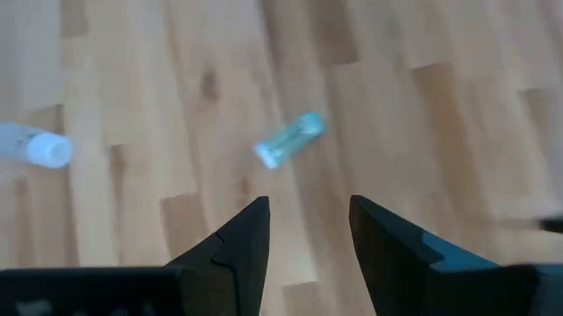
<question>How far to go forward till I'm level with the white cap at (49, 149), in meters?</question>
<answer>0.150</answer>
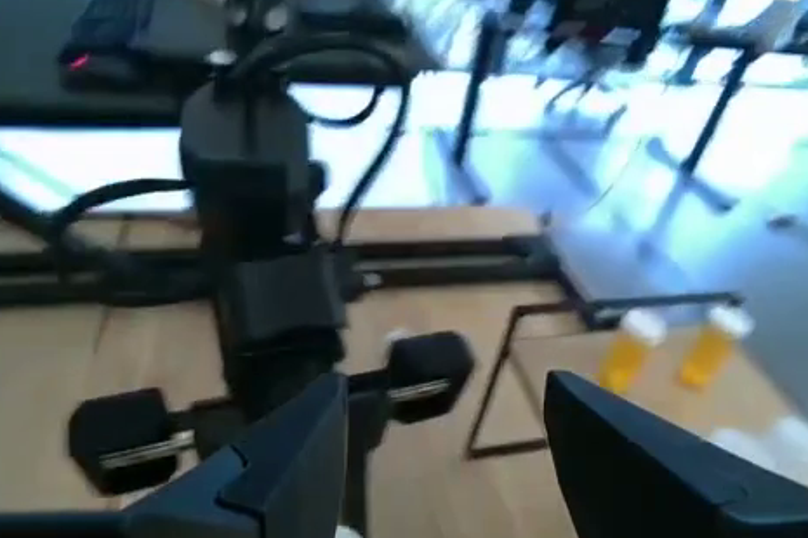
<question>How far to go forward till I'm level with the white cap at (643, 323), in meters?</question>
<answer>0.240</answer>
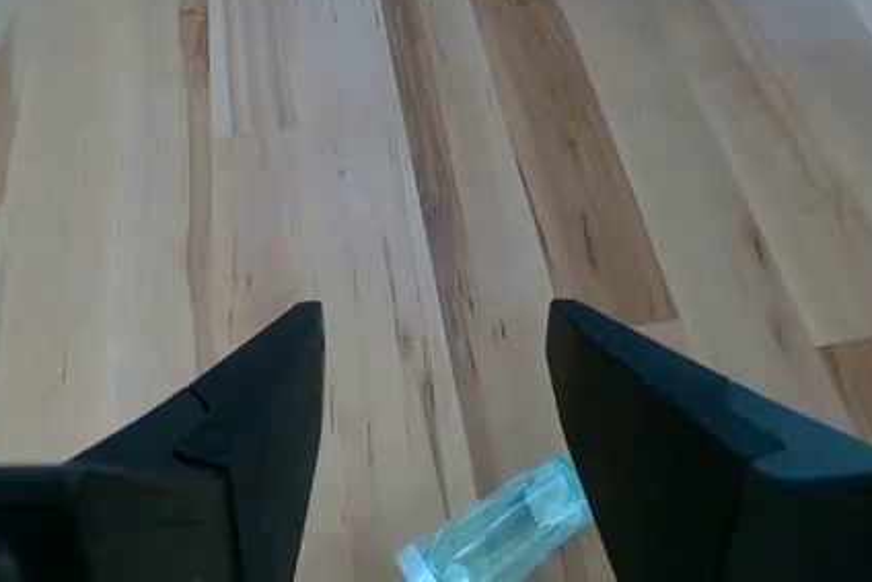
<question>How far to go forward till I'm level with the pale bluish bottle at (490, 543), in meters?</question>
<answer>0.060</answer>
